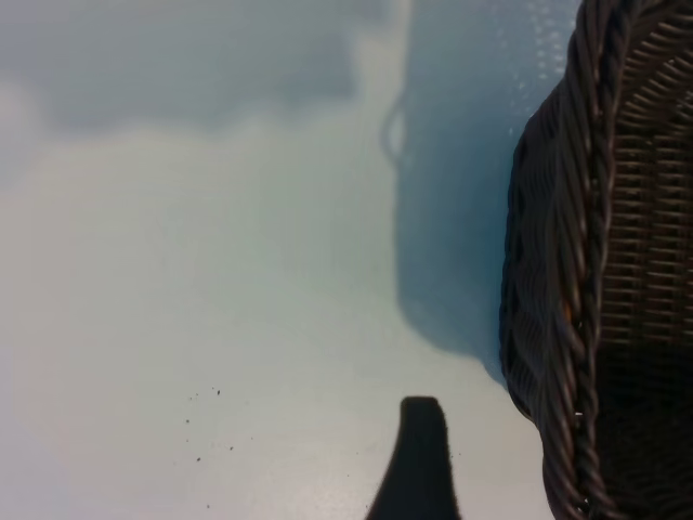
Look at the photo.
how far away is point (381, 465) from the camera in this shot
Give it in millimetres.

233

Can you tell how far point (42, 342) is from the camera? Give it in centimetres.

20.9

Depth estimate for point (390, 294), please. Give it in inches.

9.0

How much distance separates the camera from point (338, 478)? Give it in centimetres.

23.1

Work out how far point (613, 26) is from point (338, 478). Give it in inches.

7.5

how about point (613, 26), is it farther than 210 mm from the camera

no

